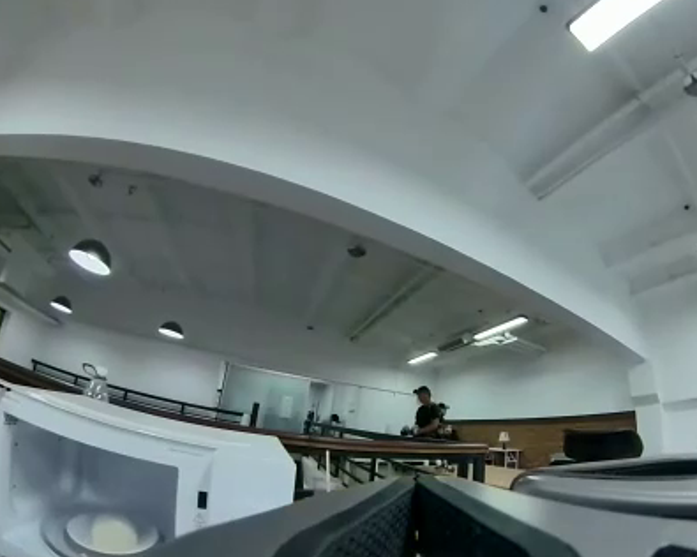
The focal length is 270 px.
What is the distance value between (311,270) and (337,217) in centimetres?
248.2

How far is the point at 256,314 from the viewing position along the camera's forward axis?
17.189 ft

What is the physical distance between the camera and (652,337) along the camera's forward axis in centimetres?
202.8

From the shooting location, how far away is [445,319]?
14.996ft

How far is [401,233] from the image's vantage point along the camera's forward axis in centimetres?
155.6

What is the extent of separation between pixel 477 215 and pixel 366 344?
170.15 inches

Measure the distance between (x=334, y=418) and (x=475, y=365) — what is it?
10.460ft

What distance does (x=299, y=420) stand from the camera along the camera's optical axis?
5.160m

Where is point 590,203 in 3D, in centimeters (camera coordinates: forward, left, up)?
(205.2, -233.5, 90.7)

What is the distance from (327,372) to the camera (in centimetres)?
520.2

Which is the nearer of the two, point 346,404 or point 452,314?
point 452,314

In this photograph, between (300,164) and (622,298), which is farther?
(622,298)

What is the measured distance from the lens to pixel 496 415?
13.348 feet

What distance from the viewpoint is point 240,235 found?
11.520ft

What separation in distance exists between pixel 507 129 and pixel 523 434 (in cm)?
467.1

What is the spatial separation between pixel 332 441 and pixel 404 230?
1.170 meters

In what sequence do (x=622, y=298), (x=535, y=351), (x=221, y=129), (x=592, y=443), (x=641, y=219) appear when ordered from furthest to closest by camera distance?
1. (x=535, y=351)
2. (x=622, y=298)
3. (x=641, y=219)
4. (x=221, y=129)
5. (x=592, y=443)

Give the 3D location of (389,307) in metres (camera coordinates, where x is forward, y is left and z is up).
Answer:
(4.481, -0.678, -0.484)

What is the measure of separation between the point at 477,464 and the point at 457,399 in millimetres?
4599

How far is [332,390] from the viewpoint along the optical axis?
523.0 cm

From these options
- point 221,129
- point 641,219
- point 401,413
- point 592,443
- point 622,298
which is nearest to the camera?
point 592,443

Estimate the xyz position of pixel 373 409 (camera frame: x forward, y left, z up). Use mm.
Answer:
(4983, -438, -2662)

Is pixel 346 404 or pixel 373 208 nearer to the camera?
pixel 373 208
